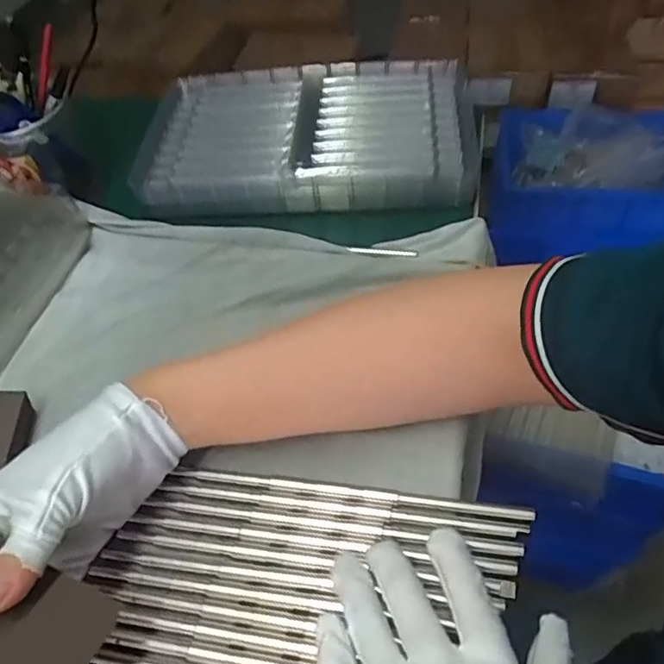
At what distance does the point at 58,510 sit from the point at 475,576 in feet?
0.637

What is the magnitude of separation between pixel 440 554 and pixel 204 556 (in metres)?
0.126

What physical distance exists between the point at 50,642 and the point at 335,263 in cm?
28.1

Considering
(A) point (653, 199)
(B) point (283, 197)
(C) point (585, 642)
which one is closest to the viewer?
(B) point (283, 197)

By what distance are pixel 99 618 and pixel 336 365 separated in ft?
0.526

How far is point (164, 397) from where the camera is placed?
31.6cm

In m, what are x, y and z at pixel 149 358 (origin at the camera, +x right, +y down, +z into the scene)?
(-0.126, 0.018, 0.405)

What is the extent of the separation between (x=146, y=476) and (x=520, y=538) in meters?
0.199

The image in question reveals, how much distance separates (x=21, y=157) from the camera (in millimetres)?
463

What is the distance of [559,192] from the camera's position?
1172 millimetres

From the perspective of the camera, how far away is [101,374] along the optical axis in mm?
399

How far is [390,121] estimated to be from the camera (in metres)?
0.505

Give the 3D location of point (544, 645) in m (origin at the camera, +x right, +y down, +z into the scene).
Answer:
(0.097, 0.144, 0.270)

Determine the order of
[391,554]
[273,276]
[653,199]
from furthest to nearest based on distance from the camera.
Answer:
[653,199] > [273,276] > [391,554]

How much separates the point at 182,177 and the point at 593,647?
1029mm

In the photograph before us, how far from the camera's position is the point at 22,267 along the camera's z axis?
1.467 feet

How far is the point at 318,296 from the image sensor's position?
41.5cm

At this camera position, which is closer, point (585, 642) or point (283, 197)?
point (283, 197)

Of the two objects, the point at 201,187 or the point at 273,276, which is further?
the point at 201,187

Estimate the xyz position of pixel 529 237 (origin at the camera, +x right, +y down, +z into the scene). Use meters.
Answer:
(0.432, -0.207, 1.290)

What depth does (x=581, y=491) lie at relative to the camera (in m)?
0.641

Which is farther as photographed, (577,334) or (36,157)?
(36,157)

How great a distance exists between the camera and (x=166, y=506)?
340mm
